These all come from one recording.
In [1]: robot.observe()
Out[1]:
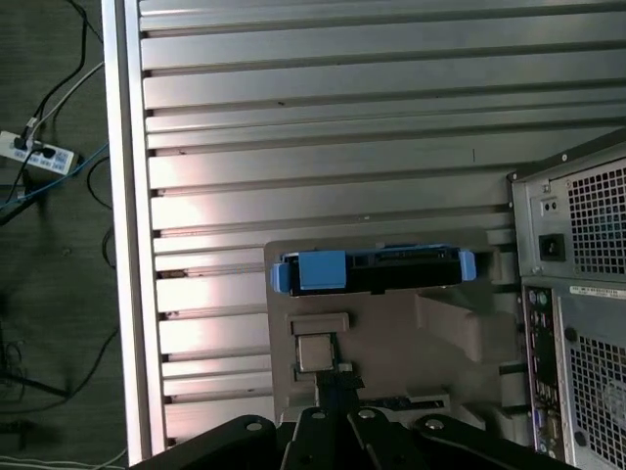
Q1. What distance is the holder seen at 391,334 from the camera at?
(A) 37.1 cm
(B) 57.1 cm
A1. A

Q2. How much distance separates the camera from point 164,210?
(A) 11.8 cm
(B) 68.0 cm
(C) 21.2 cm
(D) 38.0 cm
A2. D

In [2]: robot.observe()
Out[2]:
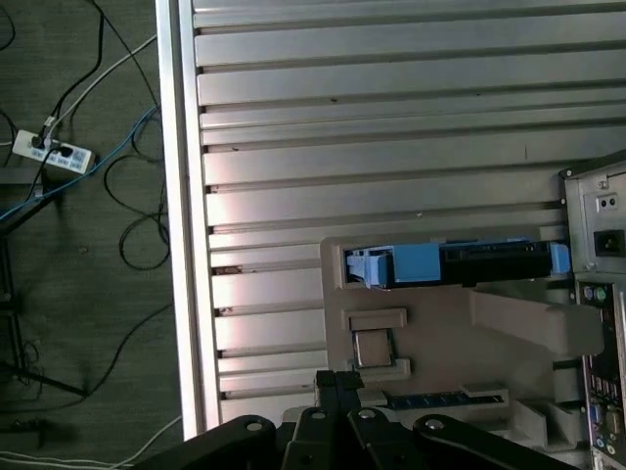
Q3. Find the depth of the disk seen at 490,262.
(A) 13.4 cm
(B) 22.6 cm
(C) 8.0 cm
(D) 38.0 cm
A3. B

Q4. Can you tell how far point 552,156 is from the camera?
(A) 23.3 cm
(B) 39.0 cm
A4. B

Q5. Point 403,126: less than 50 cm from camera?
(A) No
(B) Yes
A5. B

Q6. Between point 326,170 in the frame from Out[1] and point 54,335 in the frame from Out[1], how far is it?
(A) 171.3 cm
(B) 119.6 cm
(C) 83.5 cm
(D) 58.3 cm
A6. B

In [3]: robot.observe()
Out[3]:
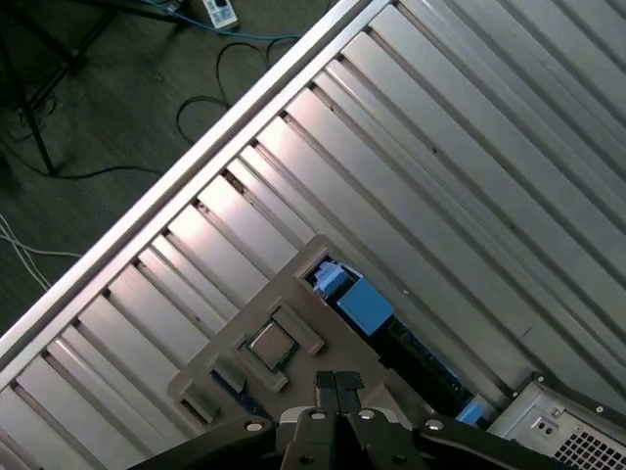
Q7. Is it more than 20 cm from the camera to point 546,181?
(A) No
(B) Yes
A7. B

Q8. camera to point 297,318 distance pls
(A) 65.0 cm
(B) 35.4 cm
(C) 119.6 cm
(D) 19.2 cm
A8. B

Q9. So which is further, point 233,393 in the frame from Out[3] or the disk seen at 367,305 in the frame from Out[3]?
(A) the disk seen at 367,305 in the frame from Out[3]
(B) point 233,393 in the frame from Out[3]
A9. B

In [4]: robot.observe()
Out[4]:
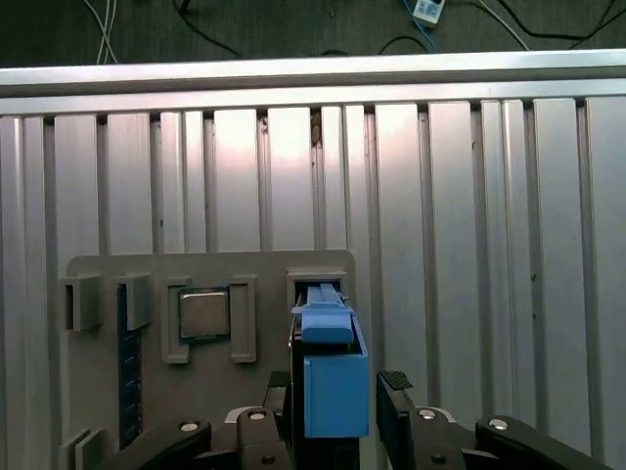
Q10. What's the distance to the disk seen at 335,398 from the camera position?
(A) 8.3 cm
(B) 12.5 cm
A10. B

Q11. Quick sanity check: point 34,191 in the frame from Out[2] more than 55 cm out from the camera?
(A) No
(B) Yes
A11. B

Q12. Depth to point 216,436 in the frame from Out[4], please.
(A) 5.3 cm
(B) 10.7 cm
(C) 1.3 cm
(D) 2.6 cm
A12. B

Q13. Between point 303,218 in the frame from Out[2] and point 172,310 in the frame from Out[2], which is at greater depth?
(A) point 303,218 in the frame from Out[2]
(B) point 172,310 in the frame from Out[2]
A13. B

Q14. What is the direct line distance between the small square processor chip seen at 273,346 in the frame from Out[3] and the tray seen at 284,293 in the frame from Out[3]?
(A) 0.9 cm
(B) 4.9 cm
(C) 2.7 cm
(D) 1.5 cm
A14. B

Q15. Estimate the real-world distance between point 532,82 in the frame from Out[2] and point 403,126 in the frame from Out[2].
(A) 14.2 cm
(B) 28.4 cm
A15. A

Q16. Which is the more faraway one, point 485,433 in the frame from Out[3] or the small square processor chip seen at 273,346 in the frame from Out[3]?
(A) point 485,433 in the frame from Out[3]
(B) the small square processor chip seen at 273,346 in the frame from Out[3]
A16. B

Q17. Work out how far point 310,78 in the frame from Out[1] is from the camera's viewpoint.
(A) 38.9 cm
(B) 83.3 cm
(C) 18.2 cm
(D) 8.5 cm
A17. A

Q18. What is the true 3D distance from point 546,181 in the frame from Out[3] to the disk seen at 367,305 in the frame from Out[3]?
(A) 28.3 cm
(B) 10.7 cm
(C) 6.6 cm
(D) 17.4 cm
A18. A

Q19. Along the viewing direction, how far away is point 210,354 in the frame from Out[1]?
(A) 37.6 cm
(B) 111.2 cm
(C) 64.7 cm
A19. A

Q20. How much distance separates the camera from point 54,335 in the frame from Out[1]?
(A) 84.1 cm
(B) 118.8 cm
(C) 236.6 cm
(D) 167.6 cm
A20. B

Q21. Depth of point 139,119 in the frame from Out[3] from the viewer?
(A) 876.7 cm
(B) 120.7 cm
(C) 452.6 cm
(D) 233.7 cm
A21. B

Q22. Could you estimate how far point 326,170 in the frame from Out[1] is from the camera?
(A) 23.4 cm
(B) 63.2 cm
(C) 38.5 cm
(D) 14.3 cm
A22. C

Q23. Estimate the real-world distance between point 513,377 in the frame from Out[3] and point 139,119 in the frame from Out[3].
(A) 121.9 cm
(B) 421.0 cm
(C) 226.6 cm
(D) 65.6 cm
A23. A

